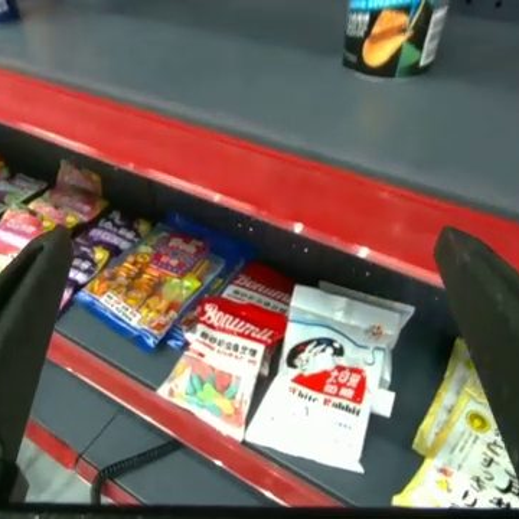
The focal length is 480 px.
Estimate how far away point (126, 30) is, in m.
0.448
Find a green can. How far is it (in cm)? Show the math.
Location: (394, 33)
Edge pixels: (345, 38), (438, 38)
Span in the image = 438 - 345 = 93 px
Real span: about 6.1 cm
Depth = focal length * real span / span in the image = 480 * 6.1 / 93 = 31.5 cm
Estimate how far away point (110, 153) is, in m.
0.342
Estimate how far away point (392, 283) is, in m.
0.684
